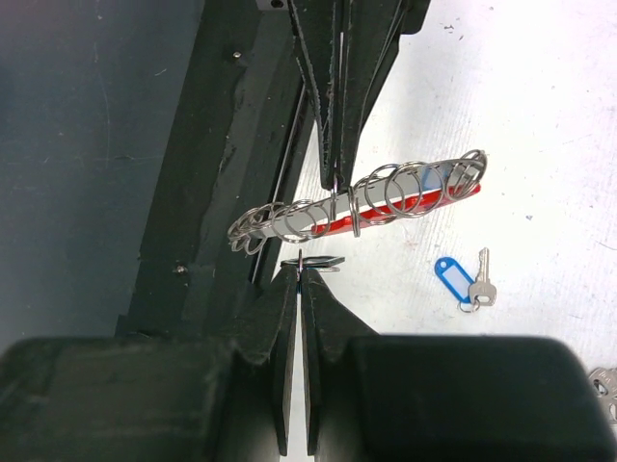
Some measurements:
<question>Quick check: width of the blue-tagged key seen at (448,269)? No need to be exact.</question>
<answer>2 centimetres.</answer>
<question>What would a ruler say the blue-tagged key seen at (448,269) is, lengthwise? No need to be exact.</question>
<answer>4 centimetres.</answer>
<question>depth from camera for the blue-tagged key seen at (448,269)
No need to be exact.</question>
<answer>36 centimetres.</answer>
